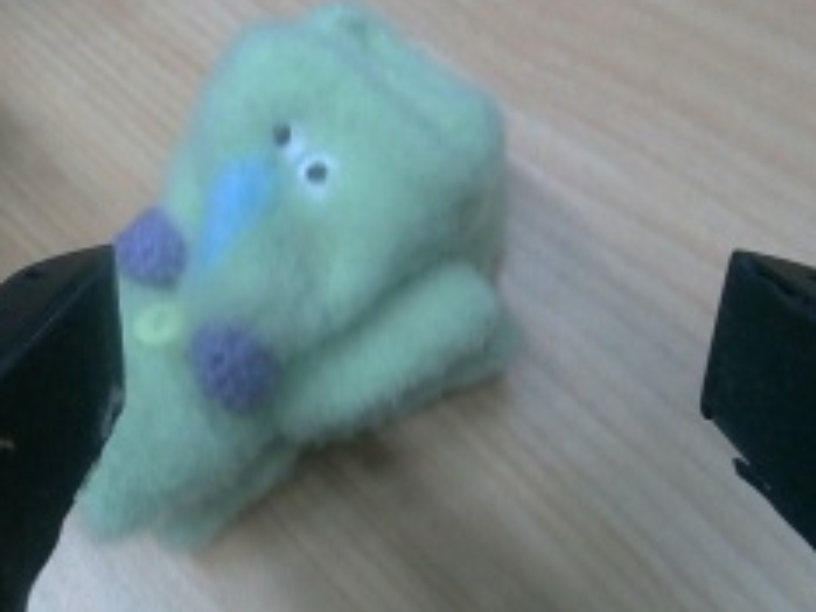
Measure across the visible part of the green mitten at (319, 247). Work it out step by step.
True size ≈ 10.1 cm
Edge pixels: (293, 464), (349, 6)
Apparent size = sqrt((349 - 293)^2 + (464 - 6)^2) = 461 px
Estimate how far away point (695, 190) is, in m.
0.192
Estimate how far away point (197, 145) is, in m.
0.162
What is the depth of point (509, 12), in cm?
22.8
